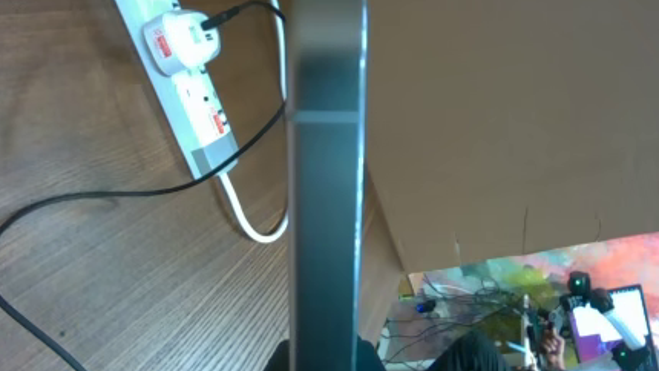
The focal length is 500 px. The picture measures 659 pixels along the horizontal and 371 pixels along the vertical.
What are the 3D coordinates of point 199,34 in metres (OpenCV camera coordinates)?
(-0.112, -0.130, 0.427)

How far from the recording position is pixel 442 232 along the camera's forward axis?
876 millimetres

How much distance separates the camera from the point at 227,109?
541 mm

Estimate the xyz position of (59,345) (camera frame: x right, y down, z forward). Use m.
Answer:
(-0.177, 0.105, 0.321)

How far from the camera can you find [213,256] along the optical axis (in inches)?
18.61

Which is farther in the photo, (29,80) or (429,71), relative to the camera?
(429,71)

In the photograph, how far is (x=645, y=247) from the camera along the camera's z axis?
216.4cm

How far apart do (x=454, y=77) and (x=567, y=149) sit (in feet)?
0.665

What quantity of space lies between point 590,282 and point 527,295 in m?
0.279

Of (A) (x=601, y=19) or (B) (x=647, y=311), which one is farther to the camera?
(B) (x=647, y=311)

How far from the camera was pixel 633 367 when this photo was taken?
2.193 m

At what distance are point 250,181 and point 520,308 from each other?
1.992 meters

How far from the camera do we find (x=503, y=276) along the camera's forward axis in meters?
2.384

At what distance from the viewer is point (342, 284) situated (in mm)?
61

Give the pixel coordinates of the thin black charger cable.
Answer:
[59, 348]

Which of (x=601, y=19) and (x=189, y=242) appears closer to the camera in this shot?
(x=189, y=242)

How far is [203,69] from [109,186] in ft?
0.510

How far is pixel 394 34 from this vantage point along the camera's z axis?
30.23 inches
